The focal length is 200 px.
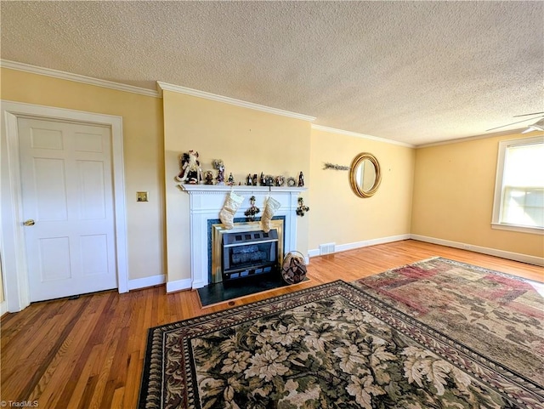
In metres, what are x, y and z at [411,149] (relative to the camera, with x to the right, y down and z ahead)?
(3.56, -1.41, 5.20)

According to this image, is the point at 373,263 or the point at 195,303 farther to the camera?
the point at 373,263

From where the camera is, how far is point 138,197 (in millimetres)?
2504

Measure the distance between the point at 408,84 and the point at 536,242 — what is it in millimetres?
3978

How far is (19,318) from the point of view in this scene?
1.95m

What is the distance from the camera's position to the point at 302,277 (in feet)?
9.32

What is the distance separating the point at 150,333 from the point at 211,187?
61.9 inches

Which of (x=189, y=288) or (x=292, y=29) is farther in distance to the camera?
(x=189, y=288)

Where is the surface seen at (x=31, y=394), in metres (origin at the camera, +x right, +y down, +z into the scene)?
(-1.47, 1.16, 1.24)

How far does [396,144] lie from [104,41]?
5.41 meters

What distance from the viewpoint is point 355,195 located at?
14.4 ft

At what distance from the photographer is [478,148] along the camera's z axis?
167 inches

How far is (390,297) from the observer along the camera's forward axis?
2424 mm

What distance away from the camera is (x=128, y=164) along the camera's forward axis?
95.6 inches

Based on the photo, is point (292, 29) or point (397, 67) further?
point (397, 67)

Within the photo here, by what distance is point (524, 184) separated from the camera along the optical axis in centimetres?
375

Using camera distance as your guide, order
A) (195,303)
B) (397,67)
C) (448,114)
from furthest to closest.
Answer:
(448,114) → (195,303) → (397,67)

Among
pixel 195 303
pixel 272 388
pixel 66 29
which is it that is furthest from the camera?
pixel 195 303

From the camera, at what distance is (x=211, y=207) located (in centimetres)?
266

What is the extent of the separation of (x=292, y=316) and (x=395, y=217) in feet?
14.1

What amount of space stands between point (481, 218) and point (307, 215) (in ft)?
12.5

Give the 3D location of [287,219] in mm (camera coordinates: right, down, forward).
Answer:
(249, 242, 3229)

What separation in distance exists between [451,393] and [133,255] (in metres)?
3.15
